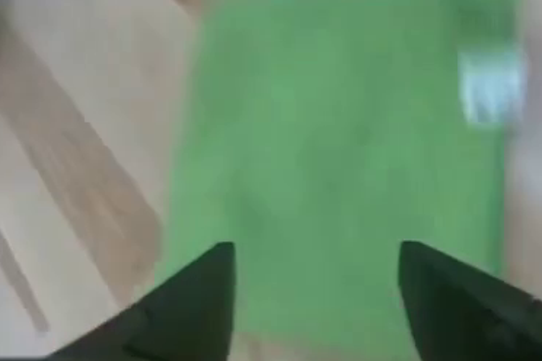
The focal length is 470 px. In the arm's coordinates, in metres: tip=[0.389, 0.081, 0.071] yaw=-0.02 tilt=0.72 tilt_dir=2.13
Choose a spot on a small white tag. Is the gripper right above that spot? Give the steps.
Small white tag: at (493, 70)
Going straight down, the gripper lands at: (393, 269)
Gap right in the picture ≈ 0.044 m
Gap up in the picture ≈ 0.073 m
Picture right, in the arm's axes = (cos(yaw), sin(yaw)) = (cos(-0.02), sin(-0.02)) = (1.000, -0.020)
Picture up, in the arm's axes = (-sin(yaw), cos(yaw)) = (0.020, 1.000)
Move = gap right * picture right + gap up * picture up = 0.044 * (1.000, -0.020) + 0.073 * (0.020, 1.000) = (0.045, 0.072) m
New position = tip + move = (0.389, 0.081) + (0.045, 0.072) = (0.434, 0.153) m
Distance to move = sqrt(0.045^2 + 0.072^2) = 0.085 m
Lined up (within 0.02 m)? 0.085 >= 0.02, so no
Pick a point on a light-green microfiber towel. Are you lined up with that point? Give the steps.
Light-green microfiber towel: at (334, 160)
Going straight down, the gripper lands at: (393, 269)
Gap right in the picture ≈ -0.022 m
Gap up in the picture ≈ 0.047 m
Picture right, in the arm's axes = (cos(yaw), sin(yaw)) = (cos(-0.02), sin(-0.02)) = (1.000, -0.020)
Picture up, in the arm's axes = (-sin(yaw), cos(yaw)) = (0.020, 1.000)
Move = gap right * picture right + gap up * picture up = -0.022 * (1.000, -0.020) + 0.047 * (0.020, 1.000) = (-0.021, 0.047) m
New position = tip + move = (0.389, 0.081) + (-0.021, 0.047) = (0.368, 0.128) m
Distance to move = sqrt((-0.021)^2 + 0.047^2) = 0.051 m
Lined up (within 0.02 m)? 0.051 >= 0.02, so no
